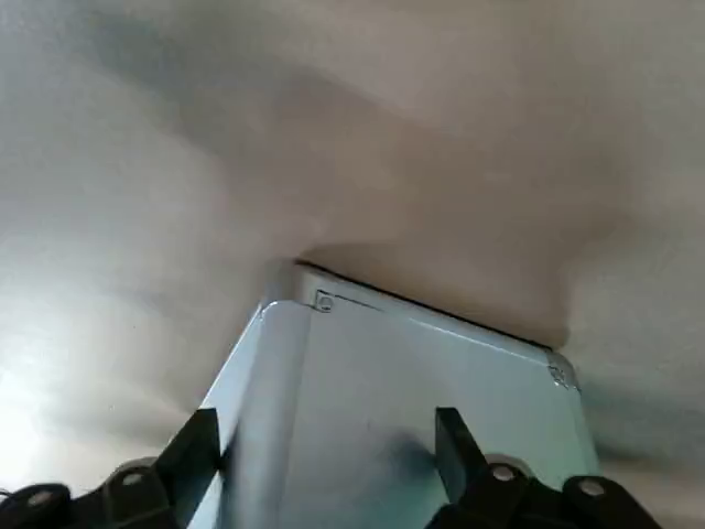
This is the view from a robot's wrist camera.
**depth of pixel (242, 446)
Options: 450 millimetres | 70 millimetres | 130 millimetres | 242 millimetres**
130 millimetres

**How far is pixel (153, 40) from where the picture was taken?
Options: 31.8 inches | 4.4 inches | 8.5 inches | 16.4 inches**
4.4 inches

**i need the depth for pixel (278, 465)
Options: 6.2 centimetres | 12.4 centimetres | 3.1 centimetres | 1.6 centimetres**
12.4 centimetres

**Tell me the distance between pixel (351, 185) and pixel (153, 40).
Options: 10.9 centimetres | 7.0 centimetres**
7.0 centimetres

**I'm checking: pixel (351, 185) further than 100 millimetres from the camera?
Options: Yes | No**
Yes

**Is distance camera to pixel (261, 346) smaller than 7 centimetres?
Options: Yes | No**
No

